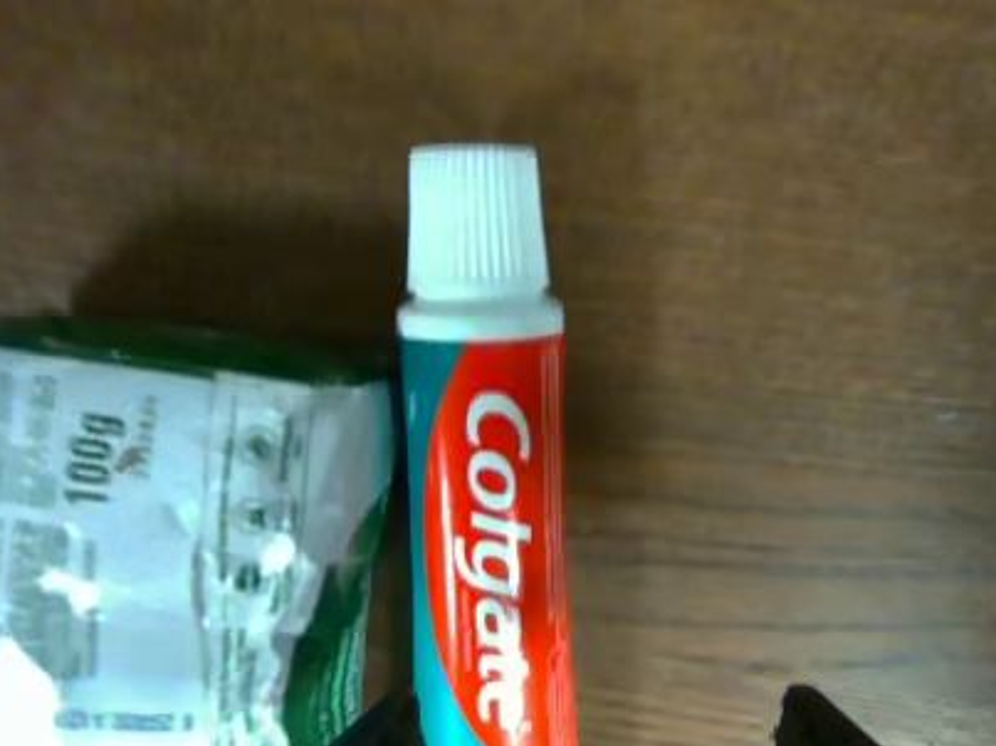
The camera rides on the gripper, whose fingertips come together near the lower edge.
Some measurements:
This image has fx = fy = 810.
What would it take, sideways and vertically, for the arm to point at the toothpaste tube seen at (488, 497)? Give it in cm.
1.4 cm left / 2.3 cm up
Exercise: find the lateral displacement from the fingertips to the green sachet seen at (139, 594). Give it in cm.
5.5 cm left
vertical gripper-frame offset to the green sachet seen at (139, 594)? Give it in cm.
1.5 cm up
